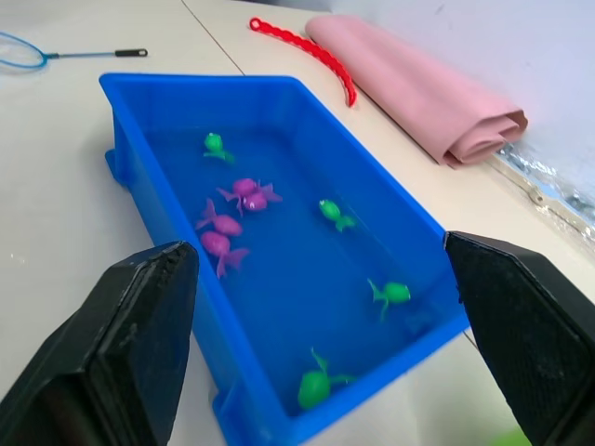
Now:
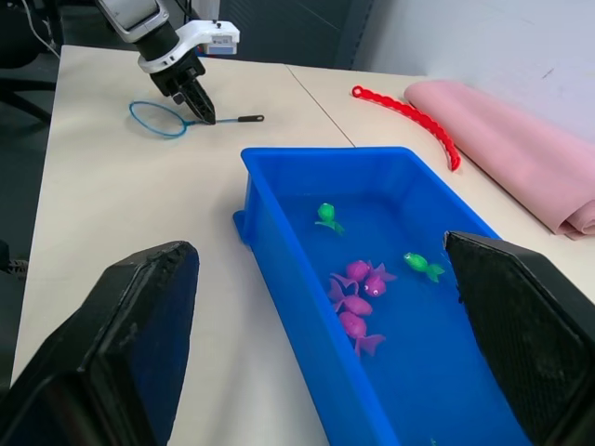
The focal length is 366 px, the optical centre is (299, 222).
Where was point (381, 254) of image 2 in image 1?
[269, 186]
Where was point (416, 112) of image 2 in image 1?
[317, 48]
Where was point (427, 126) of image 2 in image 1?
[326, 62]
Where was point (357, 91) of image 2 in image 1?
[255, 24]
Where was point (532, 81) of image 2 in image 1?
[425, 17]
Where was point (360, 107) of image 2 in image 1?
[259, 42]
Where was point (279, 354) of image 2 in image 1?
hidden
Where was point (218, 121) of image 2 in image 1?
[88, 54]
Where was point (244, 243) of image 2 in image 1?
[120, 184]
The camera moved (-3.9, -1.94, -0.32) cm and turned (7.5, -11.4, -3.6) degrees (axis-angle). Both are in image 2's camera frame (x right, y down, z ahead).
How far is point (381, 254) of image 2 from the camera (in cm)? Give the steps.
In image 1: (269, 186)
Lens distortion: small
Without the rotation = (269, 186) rotated by (-7.5, 11.4, 3.6) degrees = (343, 235)
Disparity in x = 343 − 381 = -38 px
Pixels from centre = 343 − 299 = 44 px
Depth = (focal length × move right − pixels from centre × move ahead) / disparity = (366 × (-3.9) − 44 × (-0.32)) / (-38) = (-1427.4 − (-14.08)) / (-38) = -1413.32 / (-38) = 37.2 cm
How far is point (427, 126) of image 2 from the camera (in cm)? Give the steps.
In image 1: (326, 62)
Lens distortion: small
Without the rotation = (326, 62) rotated by (-7.5, 11.4, 3.6) degrees = (407, 116)
Disparity in x = 407 − 427 = -20 px
Pixels from centre = 407 − 299 = 108 px
Depth = (focal length × move right − pixels from centre × move ahead) / disparity = (366 × (-3.9) − 108 × (-0.32)) / (-20) = (-1427.4 − (-34.56)) / (-20) = -1392.84 / (-20) = 69.6 cm
